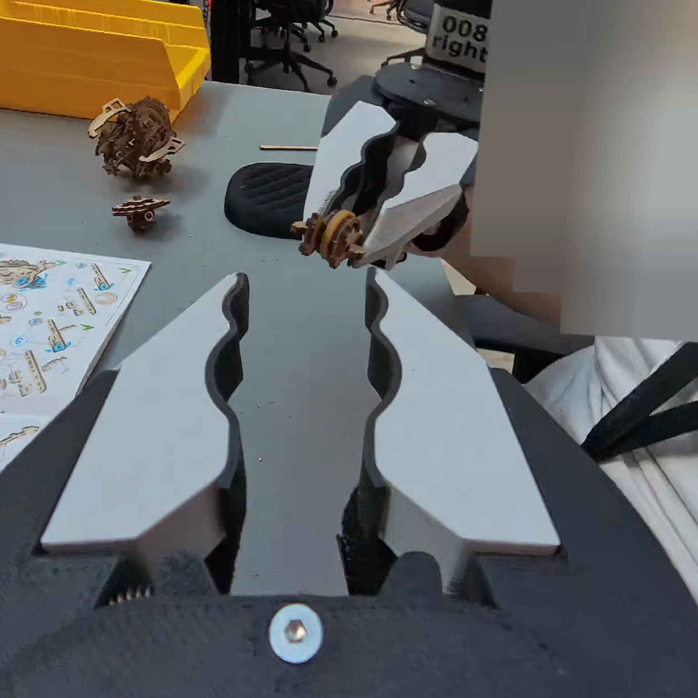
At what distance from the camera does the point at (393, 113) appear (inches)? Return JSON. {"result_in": 9.1}
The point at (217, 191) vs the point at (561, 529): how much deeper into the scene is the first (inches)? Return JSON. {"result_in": 15.1}
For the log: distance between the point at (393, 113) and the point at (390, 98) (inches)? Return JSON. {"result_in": 0.4}
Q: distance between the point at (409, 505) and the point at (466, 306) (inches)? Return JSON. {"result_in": 20.5}
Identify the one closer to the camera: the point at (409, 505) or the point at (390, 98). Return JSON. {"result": "point at (409, 505)"}
